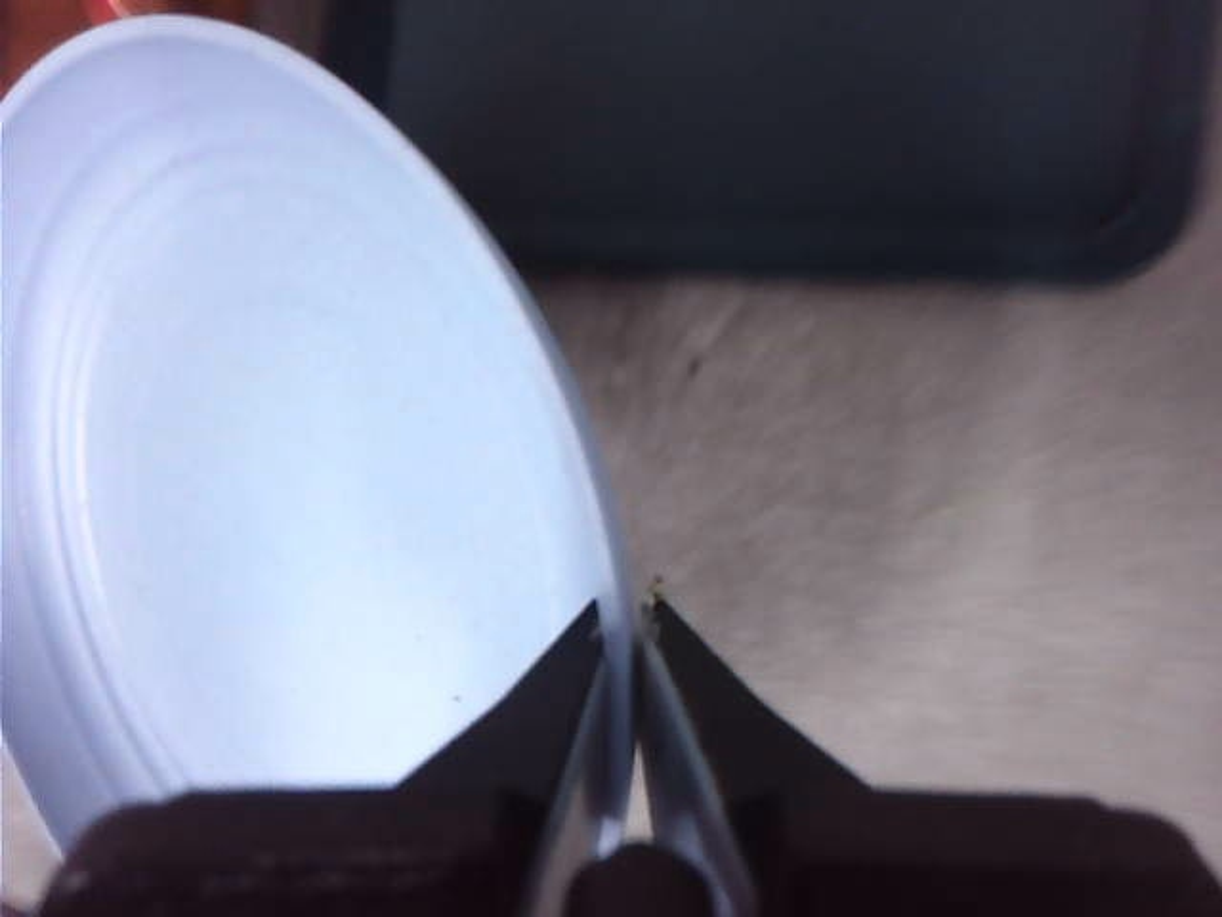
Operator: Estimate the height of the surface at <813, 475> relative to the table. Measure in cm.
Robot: 0.0
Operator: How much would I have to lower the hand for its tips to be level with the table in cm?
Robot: 11.5
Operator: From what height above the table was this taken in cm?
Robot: 23.8
